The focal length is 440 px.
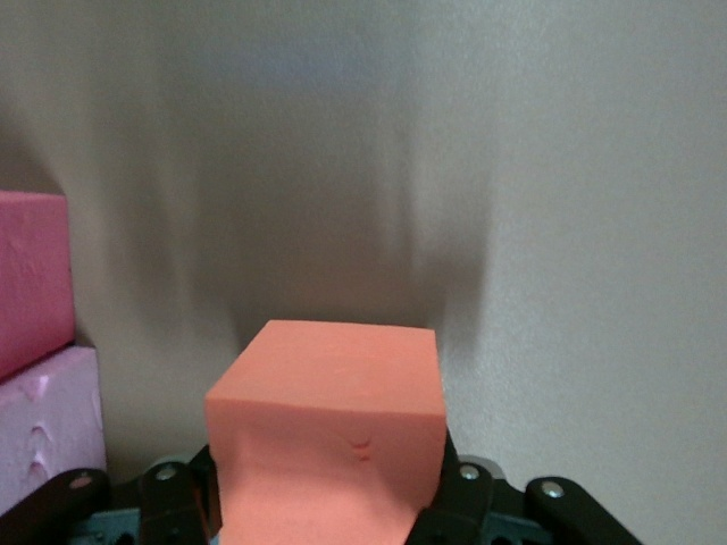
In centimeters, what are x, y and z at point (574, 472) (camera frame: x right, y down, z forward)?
(8.6, 8.1, 18.1)

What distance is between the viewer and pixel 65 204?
0.554 feet

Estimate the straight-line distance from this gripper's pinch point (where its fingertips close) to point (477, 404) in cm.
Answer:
5.7

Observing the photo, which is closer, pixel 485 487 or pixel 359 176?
pixel 485 487

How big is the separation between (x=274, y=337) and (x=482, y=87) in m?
0.111

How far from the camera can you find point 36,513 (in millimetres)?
95

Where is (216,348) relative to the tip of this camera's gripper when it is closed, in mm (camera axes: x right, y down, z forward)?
(-51, -33, 14)

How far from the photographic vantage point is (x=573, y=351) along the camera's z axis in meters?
0.169

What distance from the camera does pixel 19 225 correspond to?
5.87 inches

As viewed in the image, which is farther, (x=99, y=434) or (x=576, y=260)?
(x=99, y=434)

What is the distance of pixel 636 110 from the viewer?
149 mm

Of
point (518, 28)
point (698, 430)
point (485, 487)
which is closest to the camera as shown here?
point (485, 487)

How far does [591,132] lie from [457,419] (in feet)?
0.390

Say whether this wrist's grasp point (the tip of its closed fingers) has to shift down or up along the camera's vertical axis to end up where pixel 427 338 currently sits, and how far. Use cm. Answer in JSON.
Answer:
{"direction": "up", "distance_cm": 4.0}

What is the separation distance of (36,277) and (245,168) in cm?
8.5

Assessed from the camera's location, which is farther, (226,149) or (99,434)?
(99,434)

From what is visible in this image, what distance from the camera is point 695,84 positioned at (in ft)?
0.478

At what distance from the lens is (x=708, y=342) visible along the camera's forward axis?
165 mm

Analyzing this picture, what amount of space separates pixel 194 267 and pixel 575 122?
0.489ft

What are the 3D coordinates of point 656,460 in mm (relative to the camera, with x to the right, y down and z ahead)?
(117, 74, 177)

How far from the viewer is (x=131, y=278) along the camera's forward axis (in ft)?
0.572

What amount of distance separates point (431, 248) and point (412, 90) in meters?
0.056

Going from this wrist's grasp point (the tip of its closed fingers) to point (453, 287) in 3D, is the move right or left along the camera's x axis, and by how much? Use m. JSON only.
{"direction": "right", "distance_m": 0.043}

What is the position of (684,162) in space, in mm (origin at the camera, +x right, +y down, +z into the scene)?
(110, -40, 151)

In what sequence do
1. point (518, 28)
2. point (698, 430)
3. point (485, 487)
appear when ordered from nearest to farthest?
point (485, 487) < point (518, 28) < point (698, 430)

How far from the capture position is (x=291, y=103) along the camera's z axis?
15.5 centimetres

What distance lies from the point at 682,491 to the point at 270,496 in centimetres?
17.0
